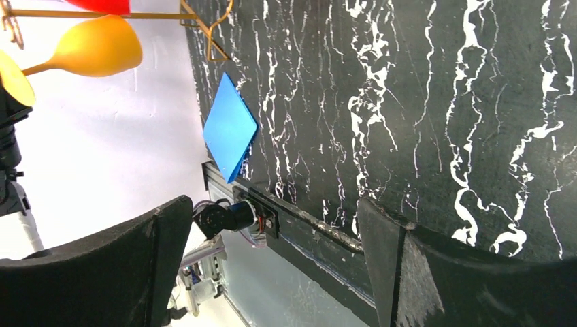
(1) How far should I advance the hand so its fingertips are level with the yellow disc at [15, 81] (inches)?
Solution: 9.5 inches
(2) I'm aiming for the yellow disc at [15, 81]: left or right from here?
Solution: left
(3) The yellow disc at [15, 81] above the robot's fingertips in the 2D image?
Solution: yes
